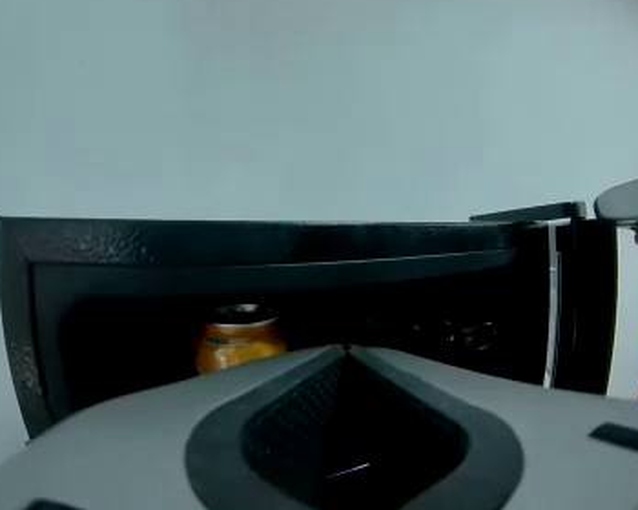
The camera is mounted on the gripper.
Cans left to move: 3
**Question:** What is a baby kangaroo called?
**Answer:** A joey

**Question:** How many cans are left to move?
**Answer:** 3 cans

**Question:** What's the depth to pixel column 277, row 132? (Unit: inches) Leave out the unit.
**Answer:** 33.8

**Question:** How far away from the viewer does the orange drink can located at column 241, row 343 sit? (Unit: inches) Leave out the unit.
**Answer:** 6.4

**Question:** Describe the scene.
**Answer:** A black, box-shaped appliance that looks like a small fridge stands open against a pale wall, with its door swung to the right. An orange can sits inside the dark interior. Part of a grey and black gripper fills the bottom of the view.

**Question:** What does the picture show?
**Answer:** The picture shows an orange can inside an open black appliance, seen from just behind a grey gripper.

